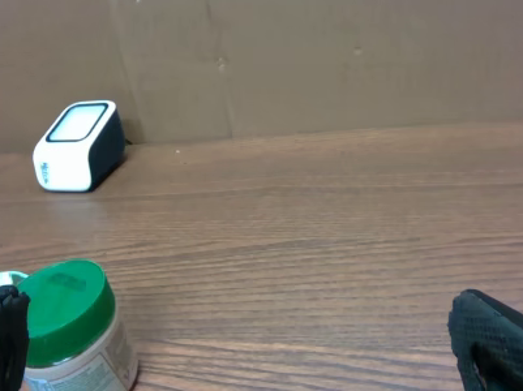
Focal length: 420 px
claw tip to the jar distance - 0.196 m
